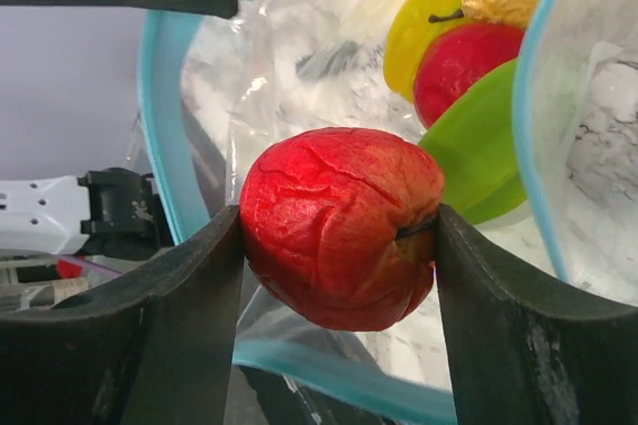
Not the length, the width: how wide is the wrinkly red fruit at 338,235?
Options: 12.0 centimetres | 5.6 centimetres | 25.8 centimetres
5.6 centimetres
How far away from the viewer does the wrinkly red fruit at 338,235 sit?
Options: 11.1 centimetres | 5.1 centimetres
11.1 centimetres
